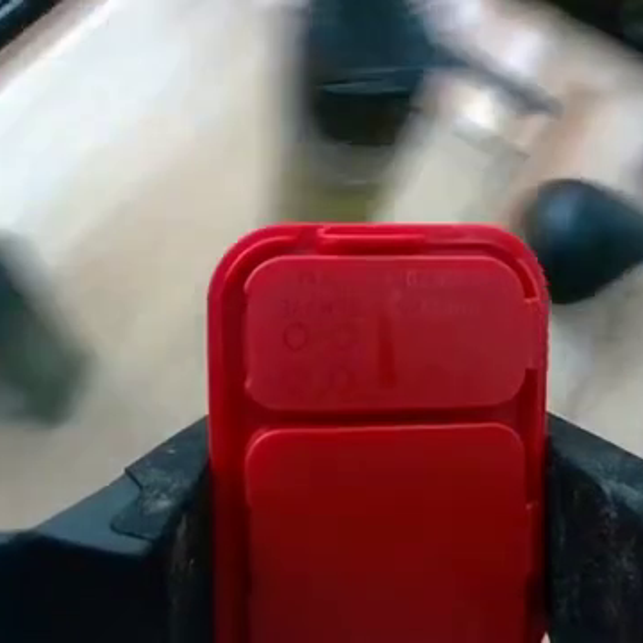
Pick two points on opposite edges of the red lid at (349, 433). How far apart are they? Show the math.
Real size ≈ 4.7 cm
Endpoints: (209, 433), (545, 433)
Apparent size = 545 - 209 = 336 px
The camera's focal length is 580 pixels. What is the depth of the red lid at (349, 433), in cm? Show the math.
Depth = focal length · real size / apparent size = 580 · 4.7 / 336 = 8.1 cm
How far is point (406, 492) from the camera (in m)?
0.08
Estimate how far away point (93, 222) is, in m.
0.40
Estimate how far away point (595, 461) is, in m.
0.08
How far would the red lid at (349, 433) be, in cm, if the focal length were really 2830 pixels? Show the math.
Depth = focal length · real size / apparent size = 2830 · 4.7 / 336 = 39.6 cm
